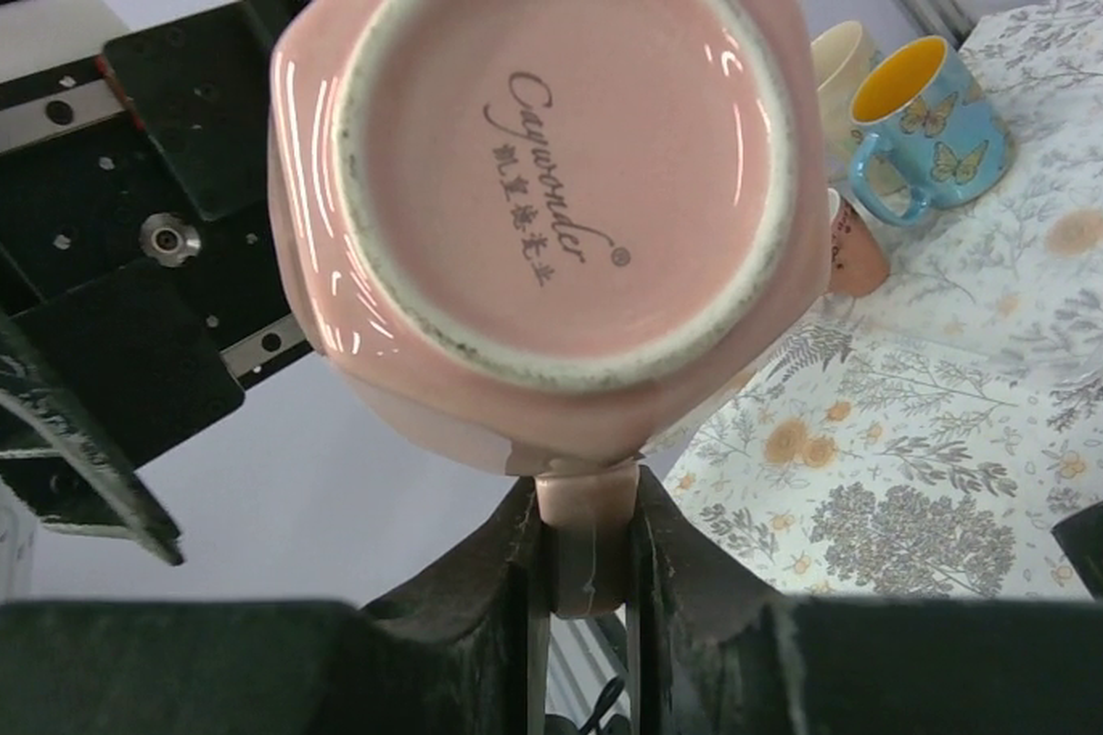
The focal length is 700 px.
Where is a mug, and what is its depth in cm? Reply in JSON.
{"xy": [925, 116], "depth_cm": 52.9}
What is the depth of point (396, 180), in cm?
7.6
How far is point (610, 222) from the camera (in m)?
0.081
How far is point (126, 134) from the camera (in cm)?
18.9
